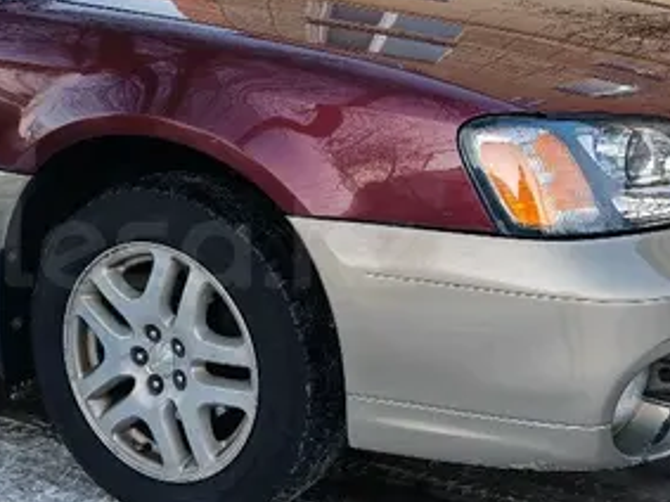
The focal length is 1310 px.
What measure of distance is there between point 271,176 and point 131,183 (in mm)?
406

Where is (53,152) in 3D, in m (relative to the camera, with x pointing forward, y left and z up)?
(2.91, 0.64, 0.22)

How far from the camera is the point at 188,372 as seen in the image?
2.86 m

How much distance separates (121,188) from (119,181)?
0.25 ft

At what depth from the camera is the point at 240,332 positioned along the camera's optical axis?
281cm

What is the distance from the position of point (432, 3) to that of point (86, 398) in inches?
50.7

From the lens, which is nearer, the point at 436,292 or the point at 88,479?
the point at 436,292

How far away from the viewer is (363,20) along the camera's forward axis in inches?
118

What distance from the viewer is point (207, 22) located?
2.87 meters

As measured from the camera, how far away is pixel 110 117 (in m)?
2.81

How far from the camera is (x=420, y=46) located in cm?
282

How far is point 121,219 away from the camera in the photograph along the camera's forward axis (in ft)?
9.41

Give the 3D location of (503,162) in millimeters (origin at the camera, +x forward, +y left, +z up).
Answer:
(2538, -310, 168)

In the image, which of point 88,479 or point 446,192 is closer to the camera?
point 446,192

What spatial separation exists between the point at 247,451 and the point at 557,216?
823mm

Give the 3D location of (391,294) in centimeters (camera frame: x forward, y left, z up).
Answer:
(260, -11, -9)

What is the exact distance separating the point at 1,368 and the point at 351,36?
118 centimetres

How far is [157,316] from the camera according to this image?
9.45 ft

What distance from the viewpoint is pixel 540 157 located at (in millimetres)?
2553

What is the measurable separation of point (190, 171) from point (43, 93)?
38cm
